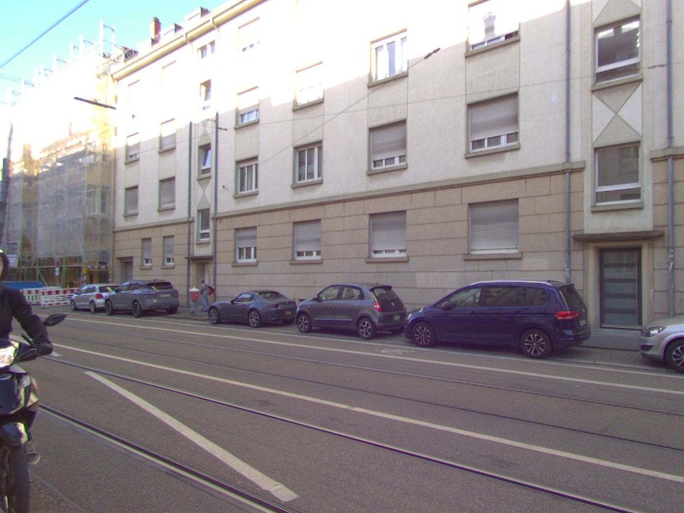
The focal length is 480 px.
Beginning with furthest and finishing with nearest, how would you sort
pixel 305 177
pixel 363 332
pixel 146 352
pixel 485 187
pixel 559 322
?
pixel 305 177 > pixel 485 187 > pixel 363 332 > pixel 146 352 > pixel 559 322

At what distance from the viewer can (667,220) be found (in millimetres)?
11839

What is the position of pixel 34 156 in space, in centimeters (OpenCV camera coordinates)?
(-2377, -754, 3884)

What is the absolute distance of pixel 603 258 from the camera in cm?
1321

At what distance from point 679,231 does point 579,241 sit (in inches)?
92.6

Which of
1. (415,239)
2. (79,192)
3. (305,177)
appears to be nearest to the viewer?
(415,239)

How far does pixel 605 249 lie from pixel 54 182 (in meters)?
34.4

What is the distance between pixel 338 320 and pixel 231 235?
37.9 ft

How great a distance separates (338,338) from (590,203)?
8.00m

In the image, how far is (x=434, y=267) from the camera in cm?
1622

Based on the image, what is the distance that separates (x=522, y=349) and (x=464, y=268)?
4.94 m

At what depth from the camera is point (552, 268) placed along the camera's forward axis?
13646 mm

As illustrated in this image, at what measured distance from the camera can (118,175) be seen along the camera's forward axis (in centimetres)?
3202

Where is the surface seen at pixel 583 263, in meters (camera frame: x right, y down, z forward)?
(6.75, 0.18, 13.11)

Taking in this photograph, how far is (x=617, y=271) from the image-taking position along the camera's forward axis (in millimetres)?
13012

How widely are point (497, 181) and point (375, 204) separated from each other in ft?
15.9

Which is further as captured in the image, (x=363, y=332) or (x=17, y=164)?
(x=17, y=164)

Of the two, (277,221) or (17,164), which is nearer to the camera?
(277,221)

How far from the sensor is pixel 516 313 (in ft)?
33.4

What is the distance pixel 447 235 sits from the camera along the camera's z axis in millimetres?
15954

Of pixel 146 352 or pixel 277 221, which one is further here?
pixel 277 221

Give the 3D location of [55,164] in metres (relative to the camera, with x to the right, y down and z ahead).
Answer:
(-19.52, -6.06, 34.07)

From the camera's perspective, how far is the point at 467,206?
51.1ft
